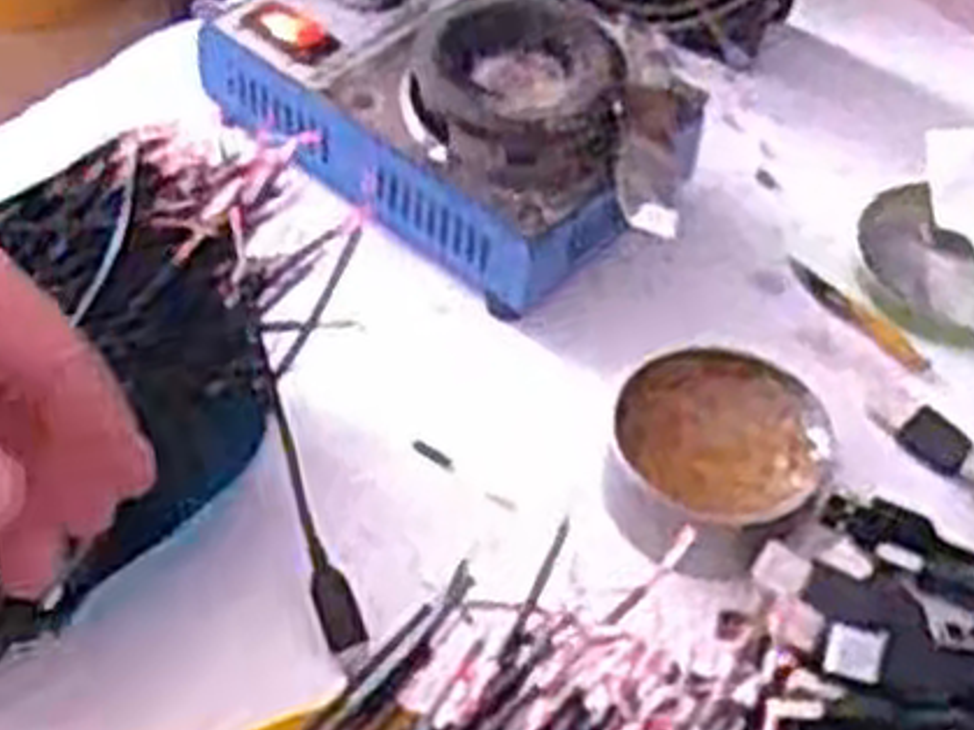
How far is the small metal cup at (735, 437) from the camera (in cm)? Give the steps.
Edge pixels: (613, 437), (831, 437)
Physical size ≈ 6.4 cm
Size in pixels = 831 - 613 = 218 px
Focal length ≈ 1820 px
Distance = focal length × physical size / size in pixels = 1820 × 6.4 / 218 = 53.4 cm
